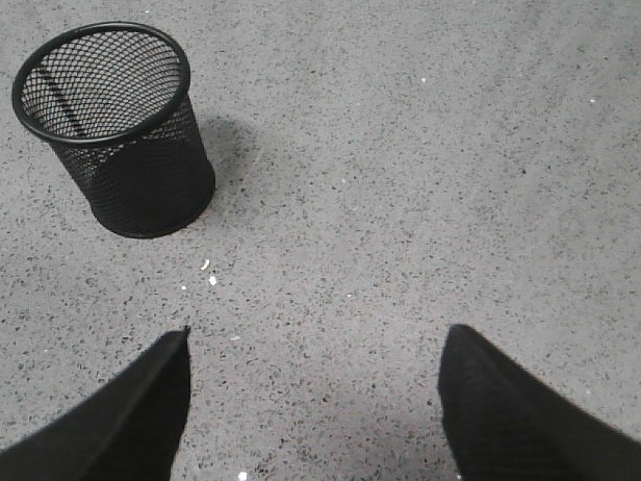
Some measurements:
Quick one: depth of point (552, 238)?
About 328 millimeters.

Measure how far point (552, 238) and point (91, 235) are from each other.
About 295 millimeters.

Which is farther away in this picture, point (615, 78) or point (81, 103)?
Point (615, 78).

